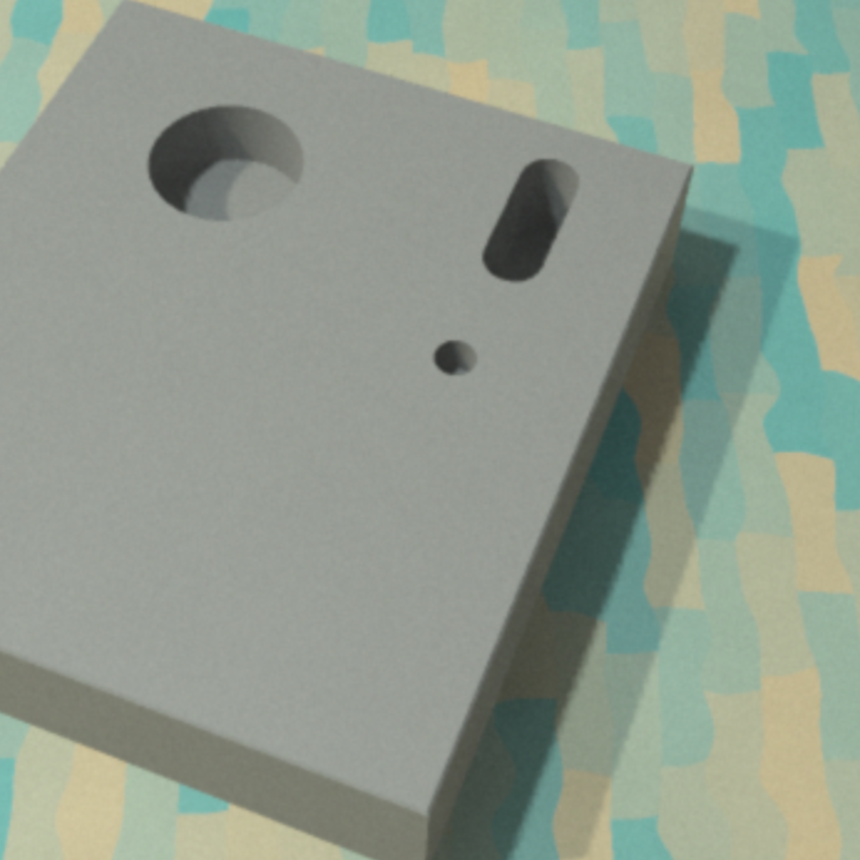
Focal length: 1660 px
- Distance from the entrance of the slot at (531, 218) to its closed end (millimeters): 19 millimeters
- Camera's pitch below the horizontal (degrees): 56 deg
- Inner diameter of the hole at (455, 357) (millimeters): 7 millimeters
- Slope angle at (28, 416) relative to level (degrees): 0 deg
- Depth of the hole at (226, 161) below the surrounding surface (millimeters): 14 millimeters
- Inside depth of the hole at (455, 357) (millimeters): 8 millimeters
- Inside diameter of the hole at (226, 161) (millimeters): 27 millimeters
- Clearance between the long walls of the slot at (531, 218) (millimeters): 11 millimeters
